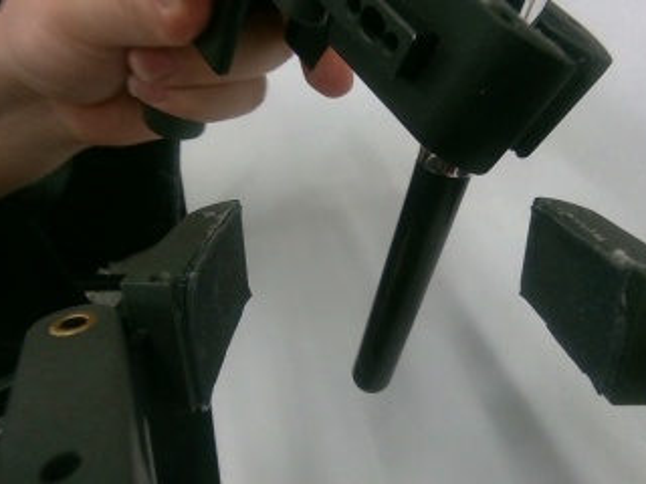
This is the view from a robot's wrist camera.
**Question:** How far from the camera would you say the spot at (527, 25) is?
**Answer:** 6.0 centimetres

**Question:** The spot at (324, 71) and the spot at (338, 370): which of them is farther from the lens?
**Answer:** The spot at (338, 370)

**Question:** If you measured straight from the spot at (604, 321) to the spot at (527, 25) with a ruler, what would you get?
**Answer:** 5.0 centimetres

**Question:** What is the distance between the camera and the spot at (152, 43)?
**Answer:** 12.7 centimetres

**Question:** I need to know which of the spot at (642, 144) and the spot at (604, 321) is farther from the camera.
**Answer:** The spot at (642, 144)

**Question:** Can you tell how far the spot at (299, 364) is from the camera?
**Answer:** 20.7 centimetres

